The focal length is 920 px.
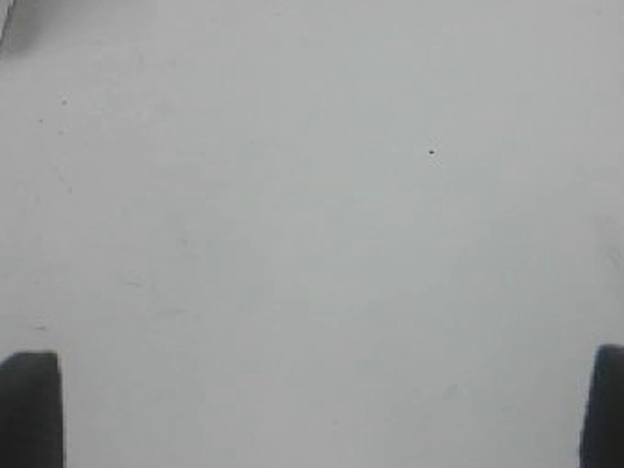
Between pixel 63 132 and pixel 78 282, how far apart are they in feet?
0.327

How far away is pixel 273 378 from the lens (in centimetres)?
39.5

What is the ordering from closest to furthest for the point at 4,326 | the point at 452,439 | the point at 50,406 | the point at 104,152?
the point at 50,406 < the point at 452,439 < the point at 4,326 < the point at 104,152

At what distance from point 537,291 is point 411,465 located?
10.3 cm

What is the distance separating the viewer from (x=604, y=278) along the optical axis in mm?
423

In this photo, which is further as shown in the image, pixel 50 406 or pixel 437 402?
pixel 437 402

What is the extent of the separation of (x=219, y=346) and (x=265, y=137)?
126 millimetres

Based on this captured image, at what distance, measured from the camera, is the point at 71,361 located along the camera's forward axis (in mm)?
403

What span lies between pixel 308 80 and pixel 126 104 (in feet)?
0.328

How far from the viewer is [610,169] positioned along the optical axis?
0.463m

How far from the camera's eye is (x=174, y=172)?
0.468 meters

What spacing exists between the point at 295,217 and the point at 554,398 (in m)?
0.146

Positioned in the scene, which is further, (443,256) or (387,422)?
(443,256)

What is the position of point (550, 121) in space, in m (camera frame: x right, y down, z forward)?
(0.126, -0.060, 0.485)

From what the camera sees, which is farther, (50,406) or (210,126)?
(210,126)

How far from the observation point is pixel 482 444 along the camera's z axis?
0.374 metres

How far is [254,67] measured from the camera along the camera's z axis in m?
0.516

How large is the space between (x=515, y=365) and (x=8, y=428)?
1.049 feet

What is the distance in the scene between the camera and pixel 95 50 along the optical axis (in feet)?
1.734

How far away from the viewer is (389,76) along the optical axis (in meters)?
0.509

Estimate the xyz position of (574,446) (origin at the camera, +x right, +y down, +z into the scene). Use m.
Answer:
(0.104, 0.084, 0.373)

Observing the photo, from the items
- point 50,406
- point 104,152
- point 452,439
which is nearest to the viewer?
point 50,406

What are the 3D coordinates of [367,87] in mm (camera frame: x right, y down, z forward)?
(31, -81, 504)
